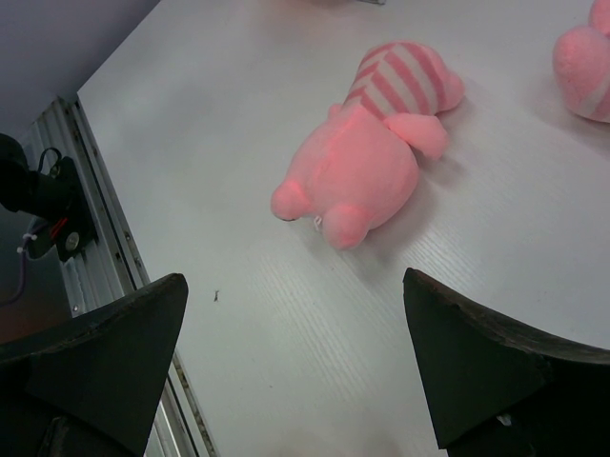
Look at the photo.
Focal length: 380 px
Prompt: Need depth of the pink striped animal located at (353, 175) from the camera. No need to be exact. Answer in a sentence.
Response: The pink striped animal located at (353, 175) appears at a camera distance of 30 centimetres.

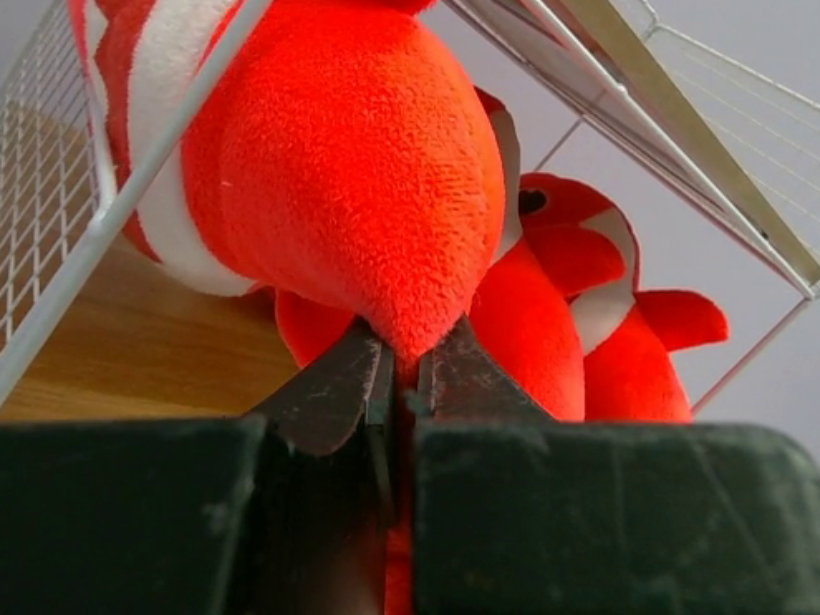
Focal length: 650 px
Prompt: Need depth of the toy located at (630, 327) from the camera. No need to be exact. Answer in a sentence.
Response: The toy located at (630, 327) appears at a camera distance of 31 centimetres.

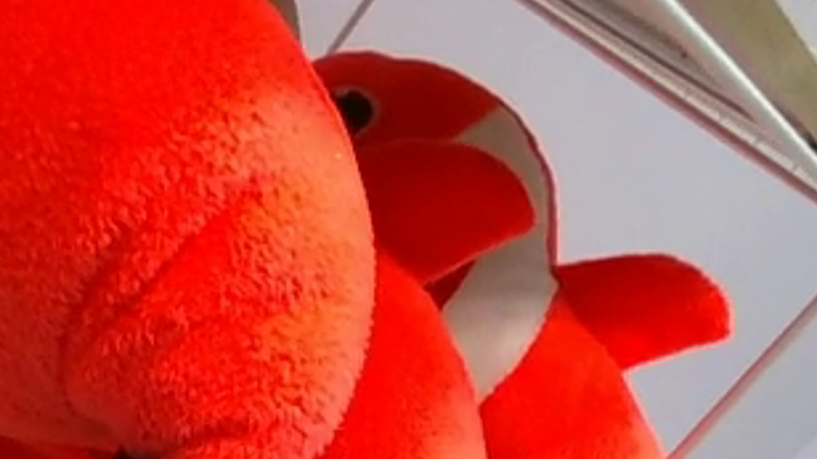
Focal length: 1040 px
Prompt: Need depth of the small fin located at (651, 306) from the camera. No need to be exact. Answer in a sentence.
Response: The small fin located at (651, 306) appears at a camera distance of 27 centimetres.

